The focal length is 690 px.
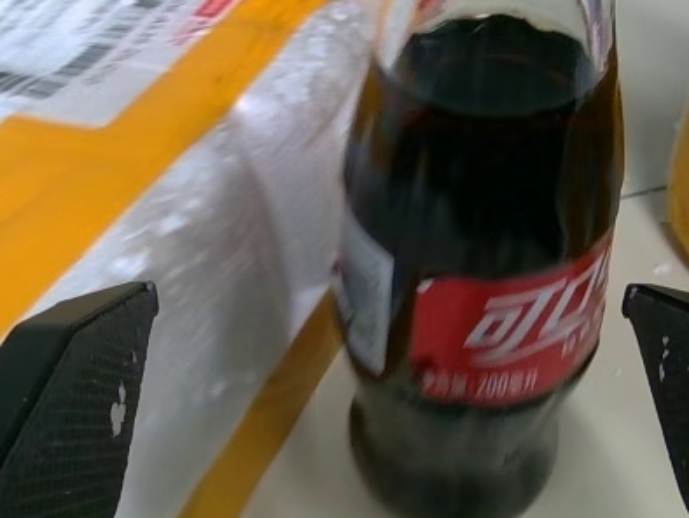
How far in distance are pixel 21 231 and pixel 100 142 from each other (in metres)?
0.031

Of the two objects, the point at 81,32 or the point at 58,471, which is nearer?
the point at 58,471

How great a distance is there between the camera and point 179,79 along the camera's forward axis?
17.9cm

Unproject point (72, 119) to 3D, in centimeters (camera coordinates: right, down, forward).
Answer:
(-6.7, -3.4, 16.8)

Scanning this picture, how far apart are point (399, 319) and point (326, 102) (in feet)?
0.250

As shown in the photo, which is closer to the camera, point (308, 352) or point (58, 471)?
point (58, 471)

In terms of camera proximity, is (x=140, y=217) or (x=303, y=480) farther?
(x=303, y=480)

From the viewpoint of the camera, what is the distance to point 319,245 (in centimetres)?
20.4

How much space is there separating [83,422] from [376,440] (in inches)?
5.18

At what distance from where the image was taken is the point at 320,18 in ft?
0.668

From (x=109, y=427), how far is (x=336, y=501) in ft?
0.433

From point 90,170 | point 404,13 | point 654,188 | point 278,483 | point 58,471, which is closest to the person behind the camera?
point 58,471

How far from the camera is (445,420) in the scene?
0.159 metres

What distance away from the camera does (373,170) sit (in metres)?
0.130

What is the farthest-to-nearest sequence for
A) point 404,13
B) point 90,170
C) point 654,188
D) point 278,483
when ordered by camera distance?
point 654,188 > point 278,483 > point 90,170 > point 404,13

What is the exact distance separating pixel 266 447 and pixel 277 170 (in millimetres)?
84

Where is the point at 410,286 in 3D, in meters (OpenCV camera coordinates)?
(0.013, 0.005, 0.135)

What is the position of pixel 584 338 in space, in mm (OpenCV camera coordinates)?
(51, 17, 148)

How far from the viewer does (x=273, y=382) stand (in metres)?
0.199

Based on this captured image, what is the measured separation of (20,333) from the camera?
76 millimetres

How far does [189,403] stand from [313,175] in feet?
0.230

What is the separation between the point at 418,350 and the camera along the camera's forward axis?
0.144 metres

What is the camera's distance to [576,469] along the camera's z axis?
0.673 ft
